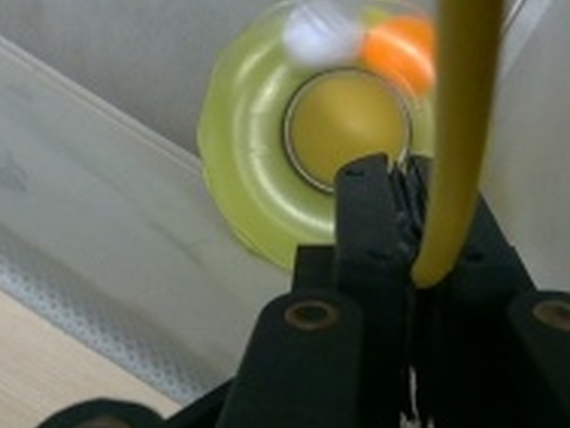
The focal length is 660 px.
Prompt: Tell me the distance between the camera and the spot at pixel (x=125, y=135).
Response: approximately 27.6 cm

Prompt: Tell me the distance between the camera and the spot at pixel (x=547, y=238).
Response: approximately 14.8 cm

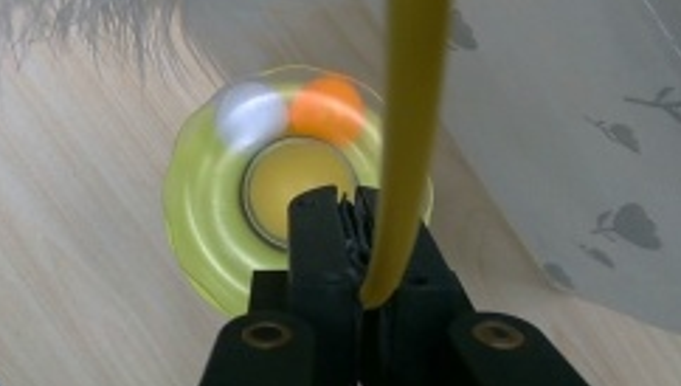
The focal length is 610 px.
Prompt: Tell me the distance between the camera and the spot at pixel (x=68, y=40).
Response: approximately 30.1 cm

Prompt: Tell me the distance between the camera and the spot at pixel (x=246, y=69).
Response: approximately 31.6 cm

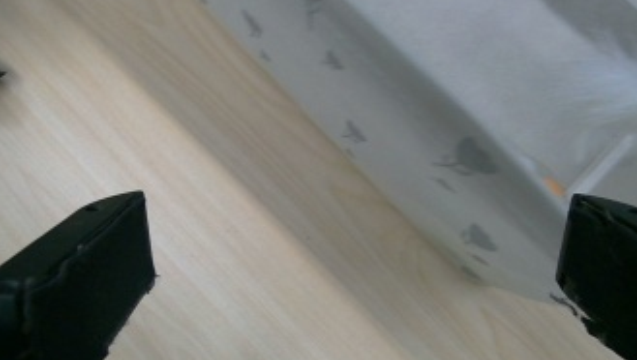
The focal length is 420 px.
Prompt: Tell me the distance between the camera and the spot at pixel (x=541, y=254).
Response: approximately 18.4 cm

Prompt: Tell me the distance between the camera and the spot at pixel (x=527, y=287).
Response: approximately 23.9 cm

